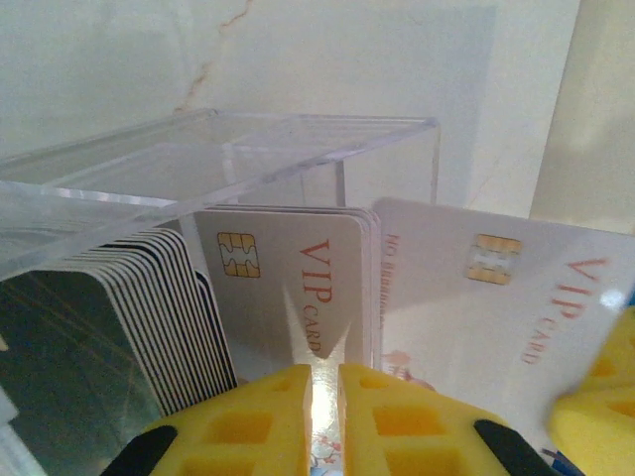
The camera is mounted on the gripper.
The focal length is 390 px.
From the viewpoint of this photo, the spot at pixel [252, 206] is 8 cm away.
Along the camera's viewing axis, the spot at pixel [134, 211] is 7 cm out.
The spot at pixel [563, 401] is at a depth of 9 cm.
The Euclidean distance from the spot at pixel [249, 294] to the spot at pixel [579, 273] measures 7 cm.
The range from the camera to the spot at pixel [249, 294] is 9 cm.
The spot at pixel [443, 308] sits 10 cm from the camera.
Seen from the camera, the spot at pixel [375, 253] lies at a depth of 8 cm.
